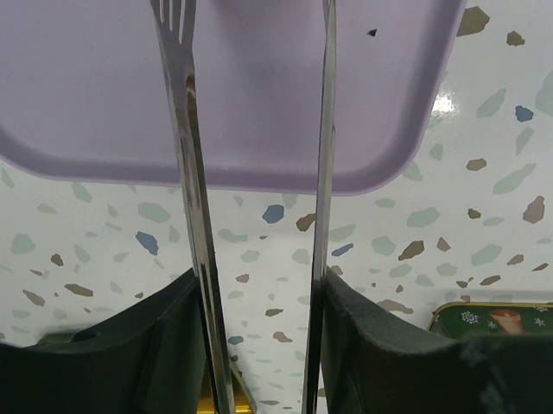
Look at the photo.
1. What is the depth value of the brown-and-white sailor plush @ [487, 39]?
brown-and-white sailor plush not found
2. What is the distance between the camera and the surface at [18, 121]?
172 mm
